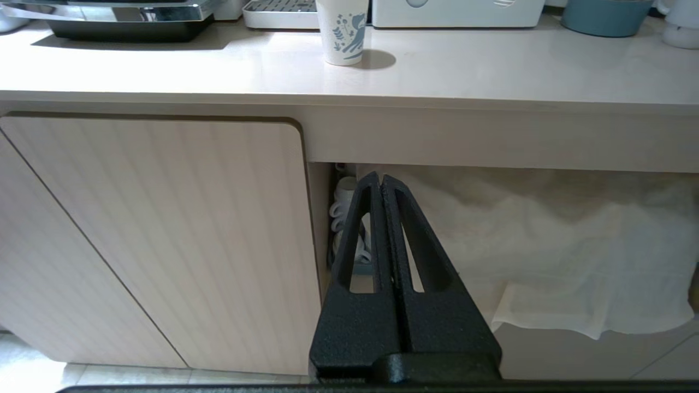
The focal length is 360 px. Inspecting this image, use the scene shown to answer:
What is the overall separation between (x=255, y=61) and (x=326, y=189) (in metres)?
0.292

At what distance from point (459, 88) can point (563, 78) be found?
0.472 ft

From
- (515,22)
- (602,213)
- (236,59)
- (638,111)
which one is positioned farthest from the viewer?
(602,213)

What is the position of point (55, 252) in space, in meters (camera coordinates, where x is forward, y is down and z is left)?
(0.664, 0.100, 0.556)

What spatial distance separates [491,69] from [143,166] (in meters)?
0.502

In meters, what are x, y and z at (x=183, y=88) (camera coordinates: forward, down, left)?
(0.439, -0.138, 0.208)

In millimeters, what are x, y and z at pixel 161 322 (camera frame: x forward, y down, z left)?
(829, 290, 445)

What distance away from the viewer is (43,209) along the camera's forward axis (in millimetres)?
582

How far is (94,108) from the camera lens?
0.456 m

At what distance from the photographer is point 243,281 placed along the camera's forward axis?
0.688 m

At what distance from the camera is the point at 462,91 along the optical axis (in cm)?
43.0

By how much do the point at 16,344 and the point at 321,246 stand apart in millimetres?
1133

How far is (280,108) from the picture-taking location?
0.442 metres

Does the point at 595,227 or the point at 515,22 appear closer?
the point at 515,22

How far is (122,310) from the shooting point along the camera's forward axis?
80.1 cm

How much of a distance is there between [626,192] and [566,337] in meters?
0.348

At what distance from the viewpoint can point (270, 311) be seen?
75.9cm

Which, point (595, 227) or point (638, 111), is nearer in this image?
point (638, 111)

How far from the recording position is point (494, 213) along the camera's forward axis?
710mm

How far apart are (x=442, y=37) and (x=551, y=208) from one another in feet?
1.281

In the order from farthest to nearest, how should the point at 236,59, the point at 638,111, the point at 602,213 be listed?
1. the point at 602,213
2. the point at 236,59
3. the point at 638,111

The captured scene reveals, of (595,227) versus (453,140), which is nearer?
(453,140)

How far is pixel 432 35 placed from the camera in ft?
1.880
